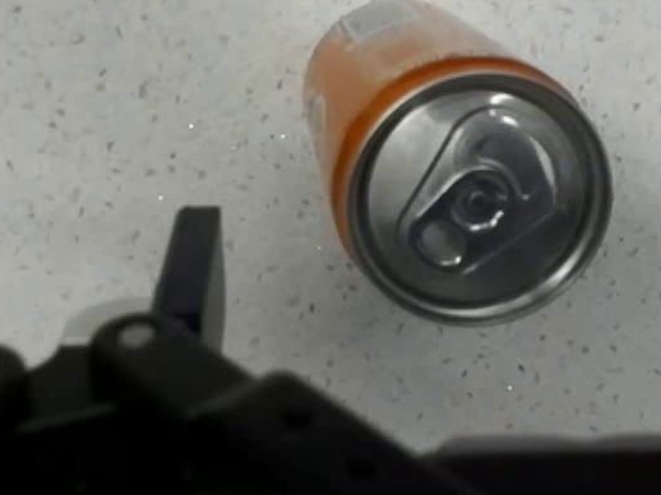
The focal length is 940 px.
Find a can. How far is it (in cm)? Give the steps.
Location: (457, 144)
Edge pixels: (367, 274), (519, 58)
Size in pixels = √((519 − 367)² + (274 − 58)²) = 264 px
Physical size ≈ 5.2 cm
Distance = focal length × physical size ÷ size in pixels = 940 × 5.2 ÷ 264 = 18.5 cm
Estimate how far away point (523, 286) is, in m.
0.191
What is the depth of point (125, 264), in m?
0.295
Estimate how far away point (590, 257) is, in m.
0.193
